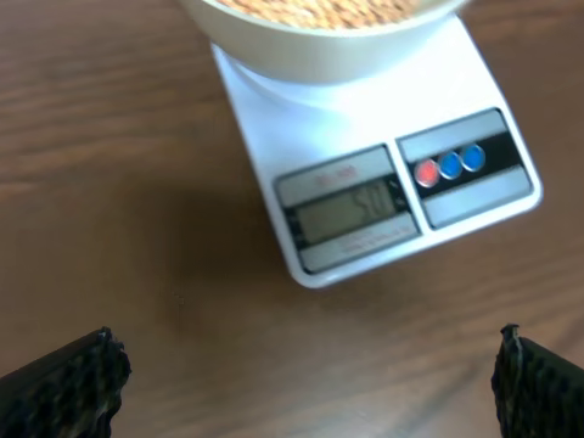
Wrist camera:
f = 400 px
Prompt: Range to the scale @ <377, 183>? Answer in centimeters. Reply in plain English.
Response: Roughly 21.7 cm from the viewpoint.

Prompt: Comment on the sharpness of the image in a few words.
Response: Somewhat blurry and soft

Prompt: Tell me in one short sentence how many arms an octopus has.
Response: An octopus has eight arms.

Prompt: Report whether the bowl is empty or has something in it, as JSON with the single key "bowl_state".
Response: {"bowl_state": "has something in it"}

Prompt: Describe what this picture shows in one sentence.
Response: A pale bowl holding small golden-brown grains sits on a white digital scale on a dark wooden surface, with dark gripper fingertips at the bottom corners.

Prompt: The spot at pixel <314, 166> — depth? Answer in centimeters. Reply in plain English.
Response: It's roughly 21.7 cm from the lens.

